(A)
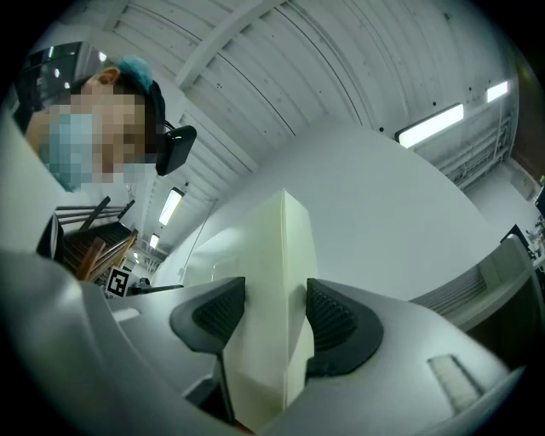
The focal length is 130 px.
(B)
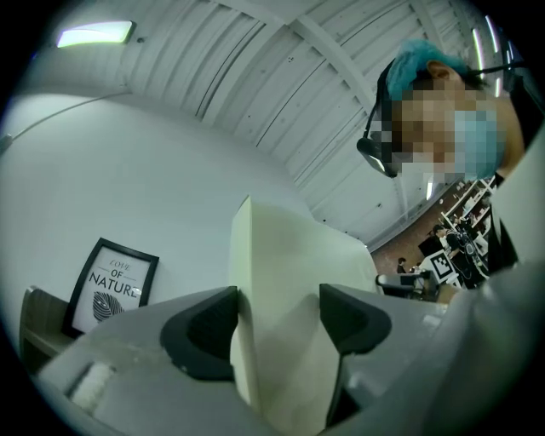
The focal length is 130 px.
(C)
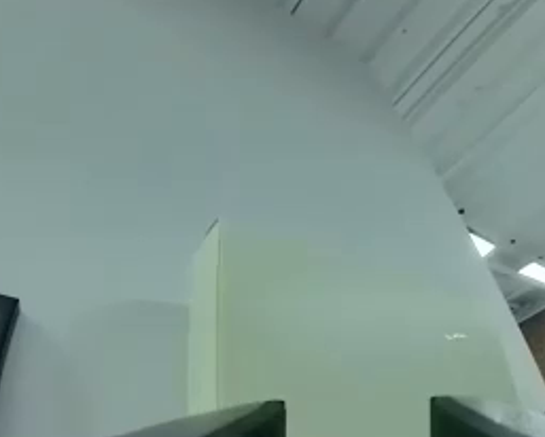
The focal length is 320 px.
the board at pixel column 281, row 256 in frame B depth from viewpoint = 12 cm
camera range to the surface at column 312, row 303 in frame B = 11 cm
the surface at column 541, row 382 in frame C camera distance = 45 cm
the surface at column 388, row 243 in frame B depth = 403 cm
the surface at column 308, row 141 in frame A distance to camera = 95 cm
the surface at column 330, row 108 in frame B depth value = 113 cm
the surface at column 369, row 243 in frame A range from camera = 29 cm
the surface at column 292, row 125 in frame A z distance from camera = 126 cm
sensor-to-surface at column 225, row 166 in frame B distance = 68 cm
